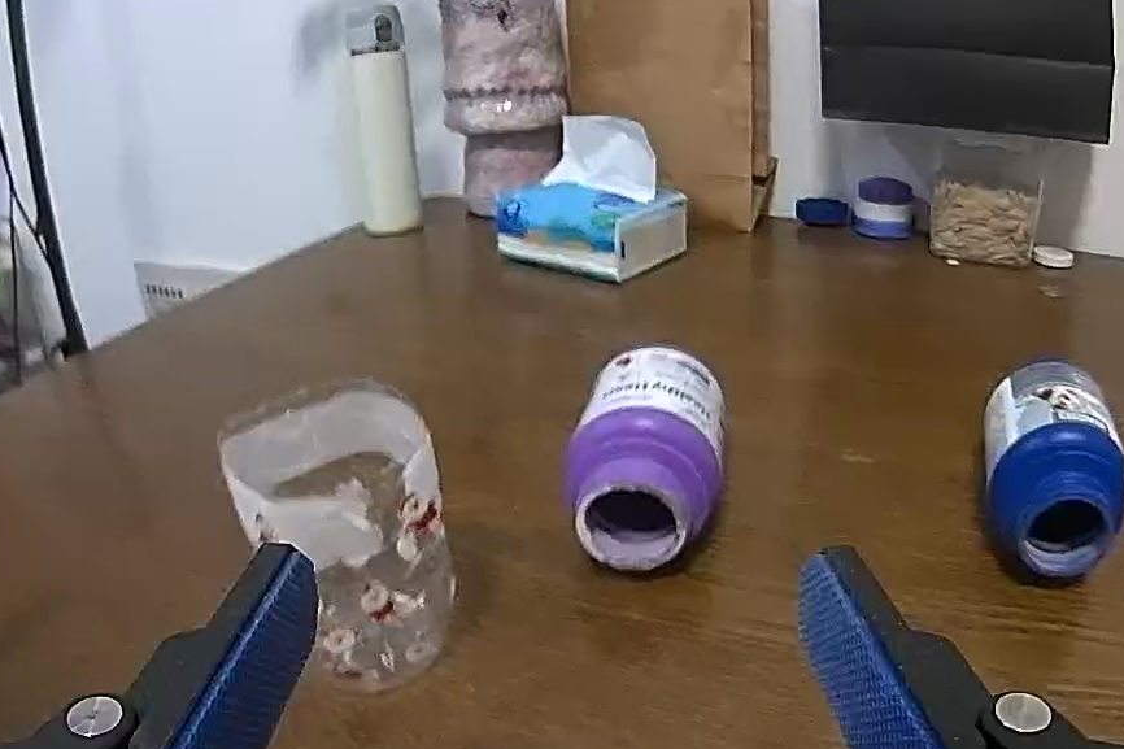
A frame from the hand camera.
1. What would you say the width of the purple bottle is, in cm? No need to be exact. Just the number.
6
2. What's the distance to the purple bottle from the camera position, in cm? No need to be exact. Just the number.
30
